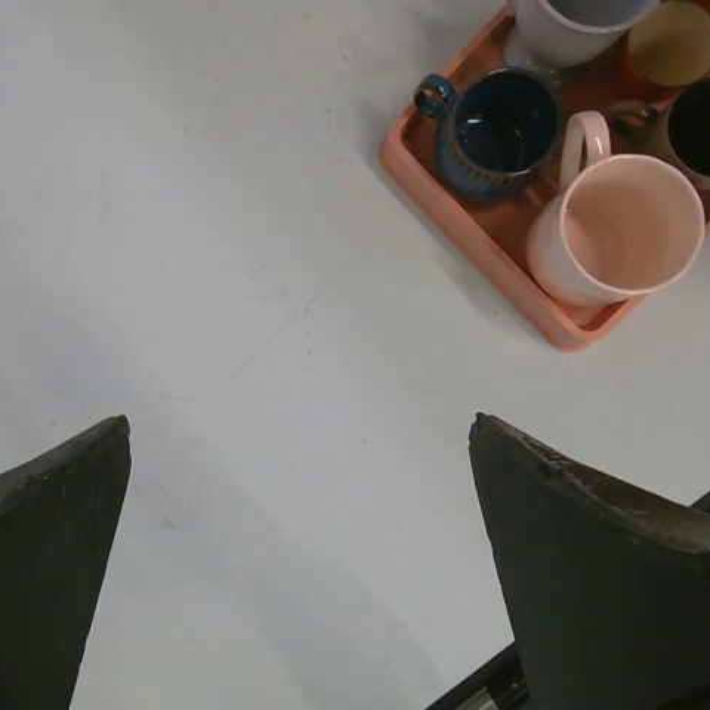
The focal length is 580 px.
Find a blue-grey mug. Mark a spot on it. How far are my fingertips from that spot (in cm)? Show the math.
Where the fingertips would meet: pixel (299, 428), depth ≈ 14.9 cm
Blue-grey mug: pixel (500, 129), depth ≈ 43.6 cm
Ahead = object depth - fingertip depth = 43.6 - 14.9 = 28.7 cm
Right of the fingertips ≈ 14.9 cm
Down from the fingertips ≈ -19.2 cm
Total distance = sqrt(ahead^2 + right^2 + down^2) = sqrt(28.7^2 + 14.9^2 + (-19.2)^2) = 37.6 cm
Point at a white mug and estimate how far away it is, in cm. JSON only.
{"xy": [621, 230], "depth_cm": 42.1}
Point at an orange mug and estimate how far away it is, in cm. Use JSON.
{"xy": [672, 51], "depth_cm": 40.1}
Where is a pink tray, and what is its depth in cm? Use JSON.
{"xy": [487, 230], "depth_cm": 44.9}
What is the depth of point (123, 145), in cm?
48.7
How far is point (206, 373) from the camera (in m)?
0.473
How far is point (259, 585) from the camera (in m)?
0.462
